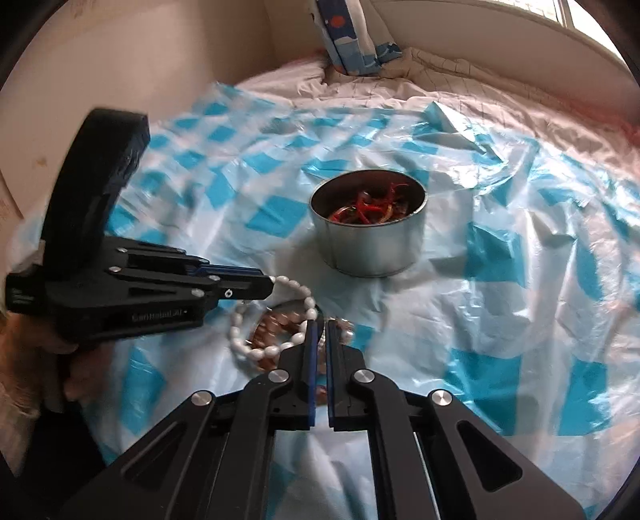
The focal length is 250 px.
The depth of the surface at [398, 283] exceeds that of the surface at [384, 407] by 4.8 inches.
The Euclidean distance from the surface at [430, 350] to the surface at [384, 407] measures 3.7 inches.
The camera's distance to the surface at [414, 324] comes out to 6.1 inches.
For the surface at [288, 237] versus the surface at [488, 326], the deeper object is the surface at [288, 237].
The additional distance from the camera to the surface at [423, 246], beyond the surface at [430, 350], is 2.3 inches.
Taking depth into account, the surface at [398, 283] and the surface at [288, 237] are 4.4 inches apart.
